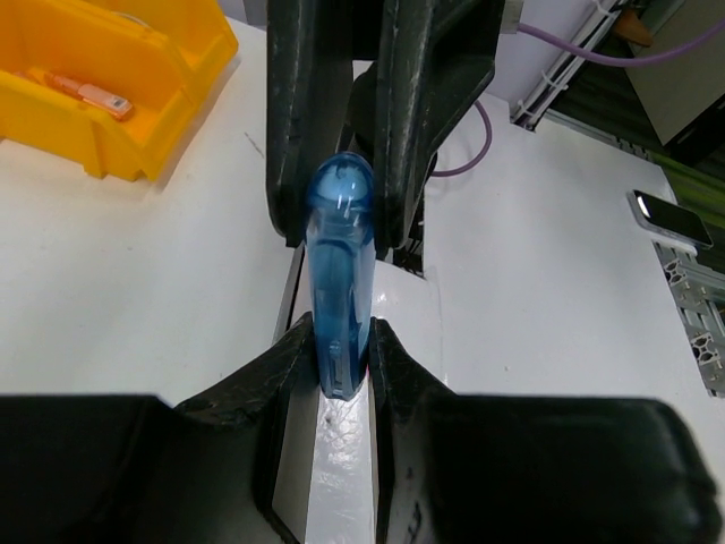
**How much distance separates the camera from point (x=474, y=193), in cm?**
58.7 cm

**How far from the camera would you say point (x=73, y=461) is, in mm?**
31 mm

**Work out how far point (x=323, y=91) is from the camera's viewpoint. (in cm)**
8.3 cm

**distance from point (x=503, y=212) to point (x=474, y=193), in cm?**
4.6 cm

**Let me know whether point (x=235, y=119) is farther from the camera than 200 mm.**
Yes

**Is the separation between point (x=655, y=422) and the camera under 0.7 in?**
No

